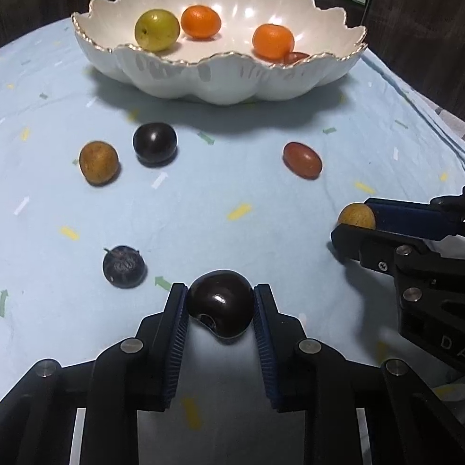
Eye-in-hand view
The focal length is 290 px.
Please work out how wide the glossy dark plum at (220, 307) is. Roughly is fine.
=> ~1 inch.
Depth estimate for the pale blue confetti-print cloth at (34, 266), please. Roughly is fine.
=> ~5 inches.
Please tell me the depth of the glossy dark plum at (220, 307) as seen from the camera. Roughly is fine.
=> ~4 inches.
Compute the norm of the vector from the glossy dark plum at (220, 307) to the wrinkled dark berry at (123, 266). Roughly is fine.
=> ~2 inches.
